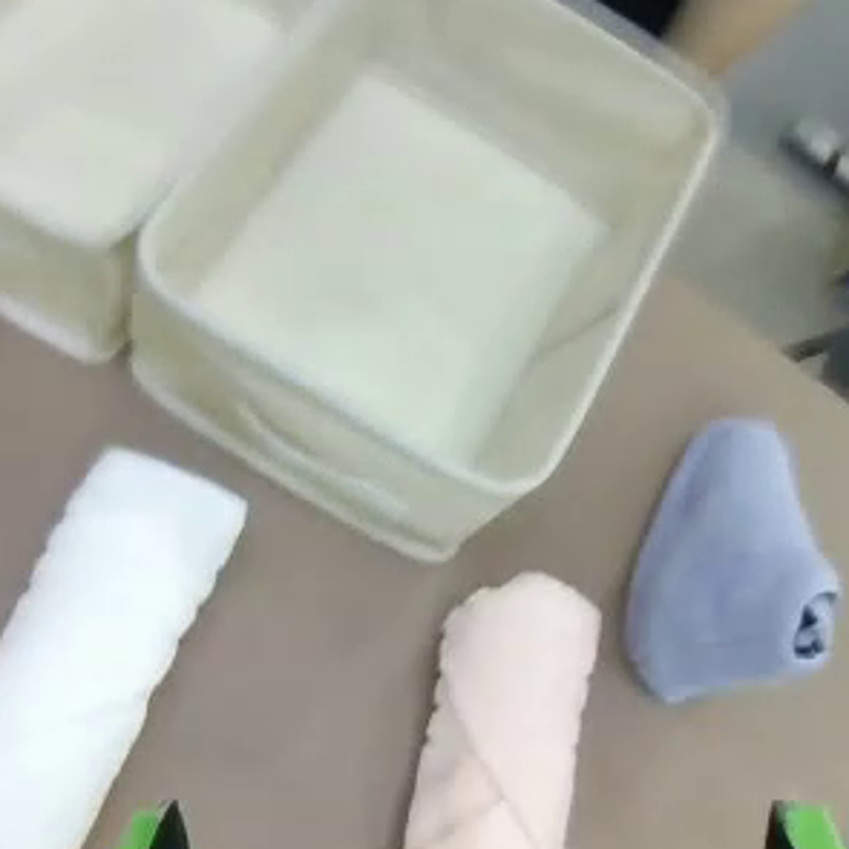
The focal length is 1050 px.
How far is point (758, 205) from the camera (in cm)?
189.8
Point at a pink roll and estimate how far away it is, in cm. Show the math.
Position in the image: (496, 775)
Opposite edges: (416, 771), (572, 801)
Apparent span = √((572 - 416)² + (801 - 771)²) = 159 px
True span ≈ 8.4 cm
Distance = focal length × true span / apparent span = 1050 × 8.4 / 159 = 55.5 cm
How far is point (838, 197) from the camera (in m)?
1.981
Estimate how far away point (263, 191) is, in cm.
59.4
